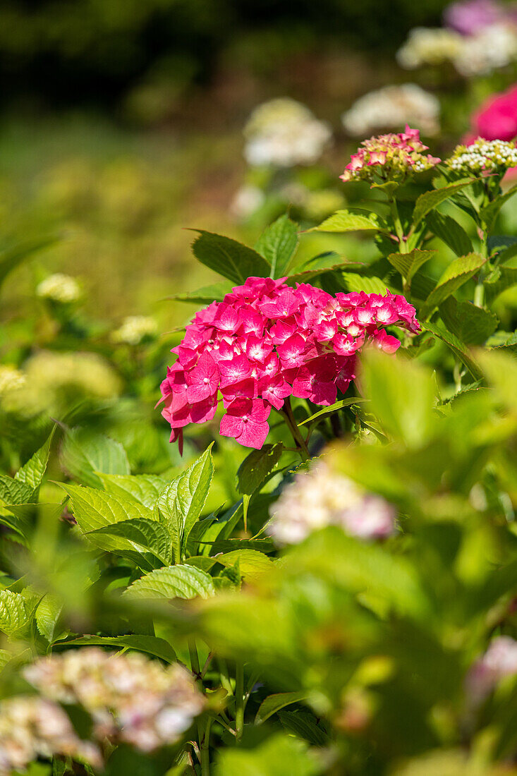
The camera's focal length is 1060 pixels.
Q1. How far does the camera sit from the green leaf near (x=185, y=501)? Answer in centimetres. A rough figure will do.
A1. 81 centimetres

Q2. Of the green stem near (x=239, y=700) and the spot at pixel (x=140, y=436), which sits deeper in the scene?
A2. the spot at pixel (x=140, y=436)

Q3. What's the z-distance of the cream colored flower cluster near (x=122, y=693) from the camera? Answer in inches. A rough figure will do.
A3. 24 inches

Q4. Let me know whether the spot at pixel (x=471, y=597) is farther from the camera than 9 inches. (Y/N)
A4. Y

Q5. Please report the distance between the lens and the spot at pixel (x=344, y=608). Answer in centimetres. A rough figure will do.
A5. 57 centimetres

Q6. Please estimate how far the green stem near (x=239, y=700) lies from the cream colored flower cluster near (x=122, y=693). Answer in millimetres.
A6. 155 millimetres

